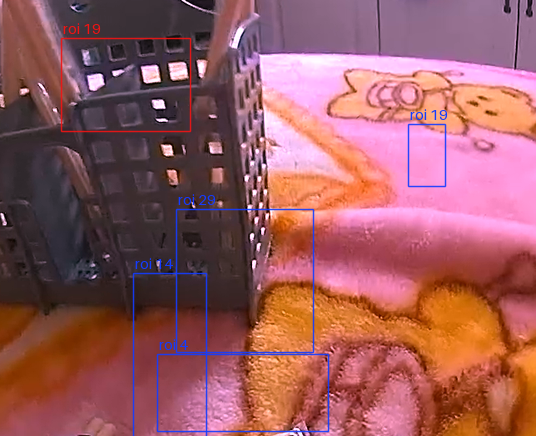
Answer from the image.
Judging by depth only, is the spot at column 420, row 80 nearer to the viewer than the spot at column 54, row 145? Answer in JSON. {"estimate": false}
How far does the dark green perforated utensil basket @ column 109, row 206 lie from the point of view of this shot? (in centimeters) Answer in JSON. {"estimate_cm": 20.6}
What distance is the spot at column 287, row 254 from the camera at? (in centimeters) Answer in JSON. {"estimate_cm": 26.3}
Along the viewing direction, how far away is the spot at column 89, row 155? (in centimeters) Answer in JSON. {"estimate_cm": 19.1}
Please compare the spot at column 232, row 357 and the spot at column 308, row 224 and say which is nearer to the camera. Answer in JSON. {"estimate": "spot at column 232, row 357"}
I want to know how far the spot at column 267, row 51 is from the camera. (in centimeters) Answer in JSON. {"estimate_cm": 167.2}
